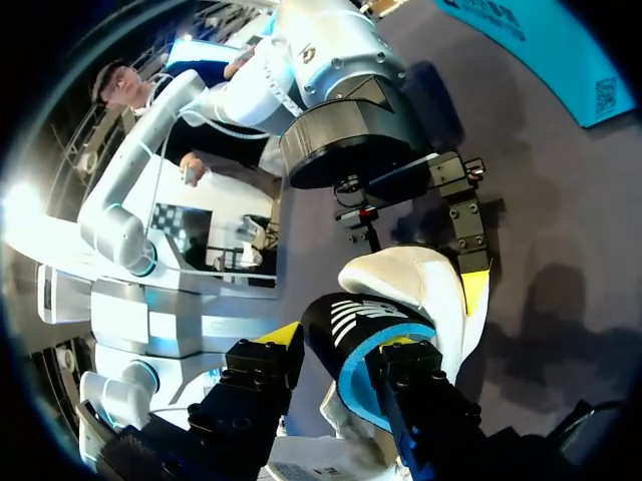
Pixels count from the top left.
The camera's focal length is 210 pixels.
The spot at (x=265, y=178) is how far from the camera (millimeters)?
I'd estimate 2918 millimeters.

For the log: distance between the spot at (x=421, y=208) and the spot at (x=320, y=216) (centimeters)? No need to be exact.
I'd say 22 centimeters.

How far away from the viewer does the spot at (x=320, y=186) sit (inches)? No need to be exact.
Depth: 5 inches.

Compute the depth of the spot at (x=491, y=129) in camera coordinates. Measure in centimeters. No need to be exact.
Looks like 15 centimeters.

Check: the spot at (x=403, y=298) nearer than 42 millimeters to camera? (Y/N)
N

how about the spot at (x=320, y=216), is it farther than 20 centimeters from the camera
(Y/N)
Y

